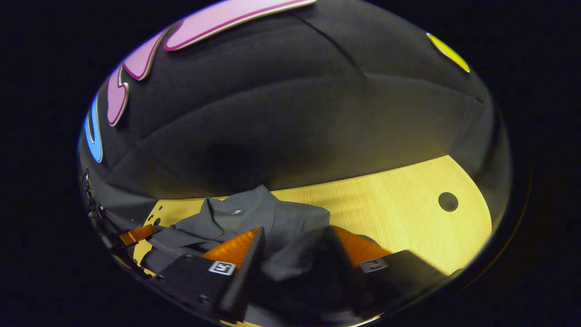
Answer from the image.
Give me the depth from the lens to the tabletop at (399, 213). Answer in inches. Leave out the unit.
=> 7.2
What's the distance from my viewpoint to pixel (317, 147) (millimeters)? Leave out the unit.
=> 195
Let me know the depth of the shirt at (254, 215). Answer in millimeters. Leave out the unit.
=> 258
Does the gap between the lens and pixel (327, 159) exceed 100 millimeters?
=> yes
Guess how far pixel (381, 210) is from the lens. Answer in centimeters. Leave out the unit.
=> 20.3
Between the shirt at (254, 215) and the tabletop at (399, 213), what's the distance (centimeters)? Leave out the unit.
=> 26.2
